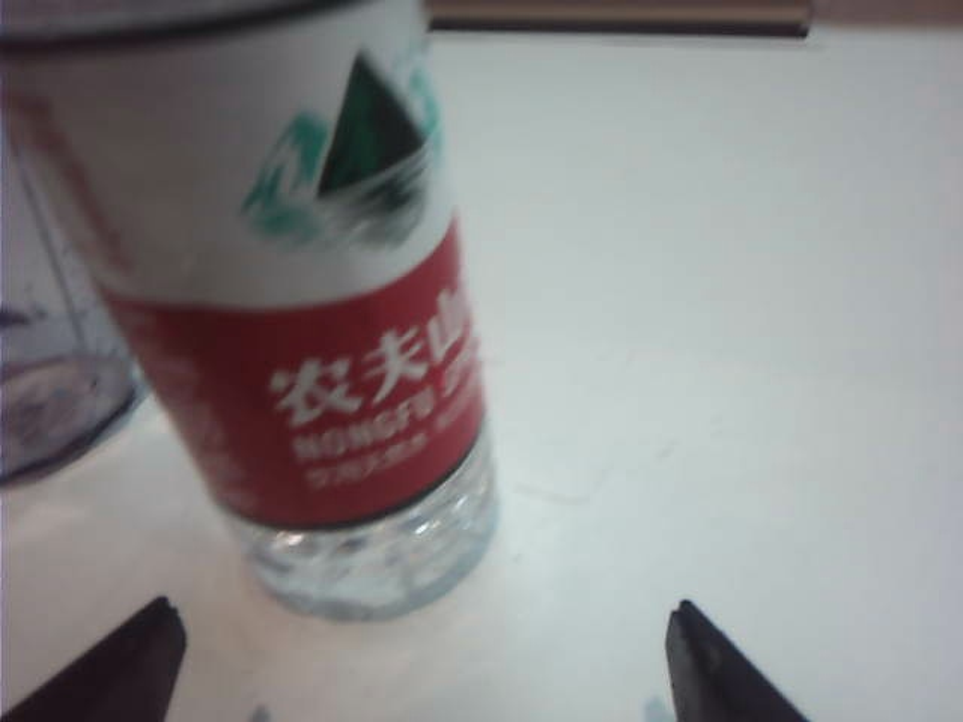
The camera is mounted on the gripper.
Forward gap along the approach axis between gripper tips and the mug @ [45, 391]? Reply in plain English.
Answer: Depth-wise, along the approach, the mug @ [45, 391] lies in front of the fingers by 0.09 meters.
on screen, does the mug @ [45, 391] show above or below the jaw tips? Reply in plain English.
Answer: The mug @ [45, 391] appears above the jaw tips in the image.
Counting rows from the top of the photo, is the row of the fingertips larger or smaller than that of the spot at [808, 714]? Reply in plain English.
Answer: The row number is smaller for the fingertips.
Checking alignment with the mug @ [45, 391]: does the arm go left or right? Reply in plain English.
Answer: To center on the mug @ [45, 391], the arm must translate left.
